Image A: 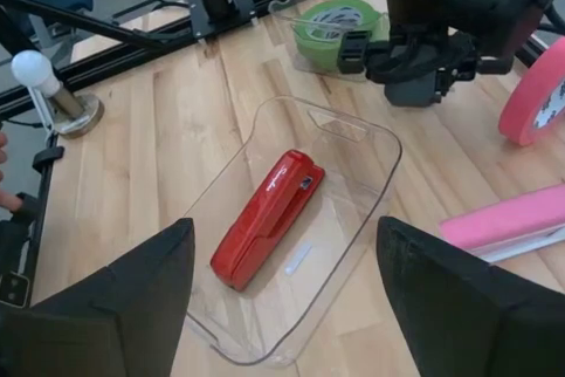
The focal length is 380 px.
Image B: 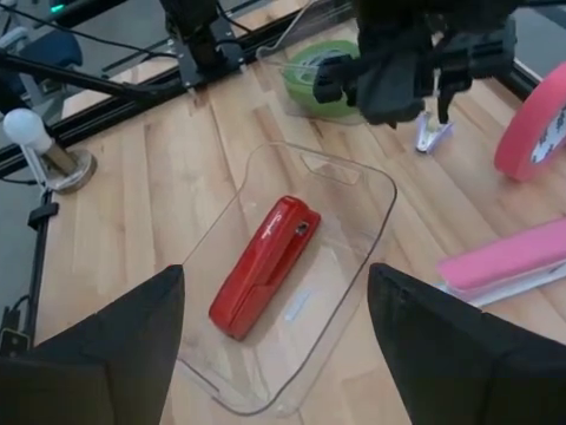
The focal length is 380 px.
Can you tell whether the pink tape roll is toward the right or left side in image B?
right
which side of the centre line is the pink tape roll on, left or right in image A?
right
